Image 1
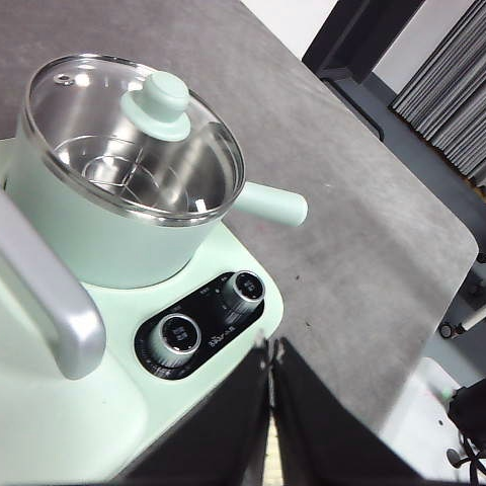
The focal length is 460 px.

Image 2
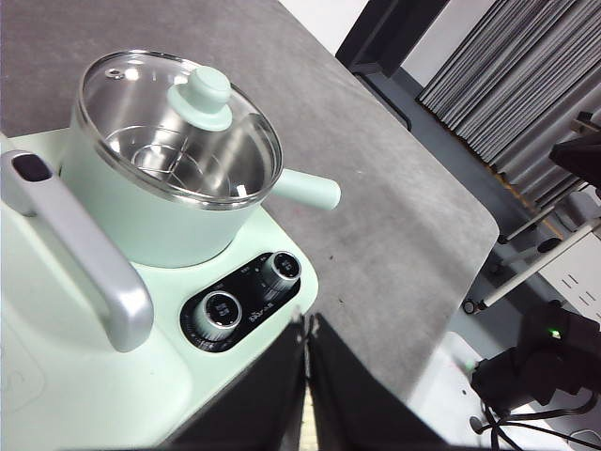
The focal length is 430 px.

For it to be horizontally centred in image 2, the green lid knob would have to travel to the right.
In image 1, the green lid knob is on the left.
